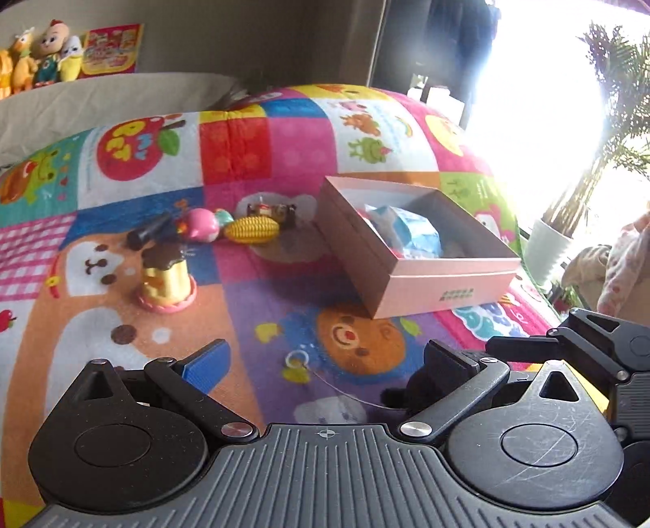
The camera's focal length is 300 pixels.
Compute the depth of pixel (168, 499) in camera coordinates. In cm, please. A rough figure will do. 4
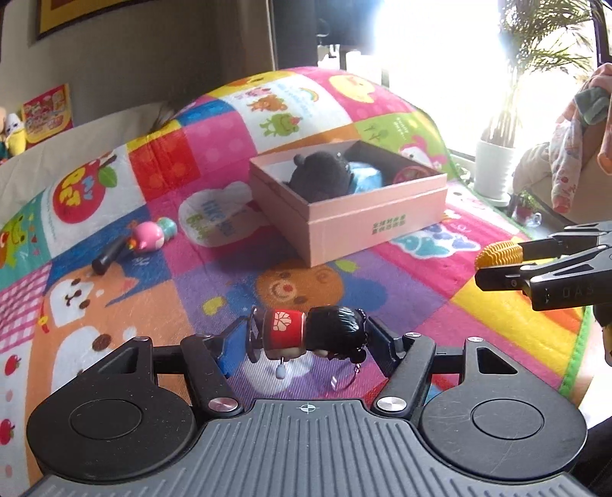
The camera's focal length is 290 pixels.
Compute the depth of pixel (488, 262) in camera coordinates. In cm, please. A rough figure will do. 19
